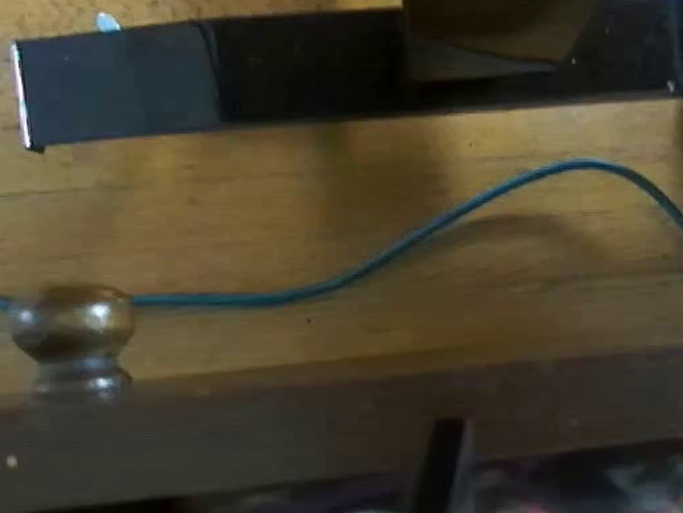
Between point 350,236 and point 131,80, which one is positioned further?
point 350,236

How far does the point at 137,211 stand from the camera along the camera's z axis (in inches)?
33.02

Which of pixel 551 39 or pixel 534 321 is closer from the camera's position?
pixel 551 39

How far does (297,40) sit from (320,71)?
2.5 cm

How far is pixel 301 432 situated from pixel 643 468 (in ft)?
0.27

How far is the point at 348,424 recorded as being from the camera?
0.20m

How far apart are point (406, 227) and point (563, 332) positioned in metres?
0.16

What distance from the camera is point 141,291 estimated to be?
834mm

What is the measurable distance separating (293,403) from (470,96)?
0.53 meters

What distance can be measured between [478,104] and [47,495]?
1.823 feet

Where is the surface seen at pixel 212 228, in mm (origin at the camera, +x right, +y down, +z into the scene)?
(-100, -21, 831)

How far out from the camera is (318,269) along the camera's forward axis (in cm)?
82.1

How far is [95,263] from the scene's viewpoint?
0.84 m

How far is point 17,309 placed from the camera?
24.5 cm

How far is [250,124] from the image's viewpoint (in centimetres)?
71.3

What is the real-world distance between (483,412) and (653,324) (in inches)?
25.37

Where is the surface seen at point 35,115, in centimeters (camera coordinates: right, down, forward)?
(-19.8, -9.2, 72.1)

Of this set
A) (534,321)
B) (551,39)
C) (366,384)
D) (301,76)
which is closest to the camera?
(366,384)

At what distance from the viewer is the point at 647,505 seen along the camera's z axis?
21.2cm

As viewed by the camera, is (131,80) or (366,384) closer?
(366,384)

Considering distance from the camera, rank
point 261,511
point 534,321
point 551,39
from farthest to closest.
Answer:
point 534,321
point 551,39
point 261,511

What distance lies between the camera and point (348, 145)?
82.5 cm

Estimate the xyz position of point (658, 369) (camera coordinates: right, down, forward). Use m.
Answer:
(0.064, 0.023, 0.190)
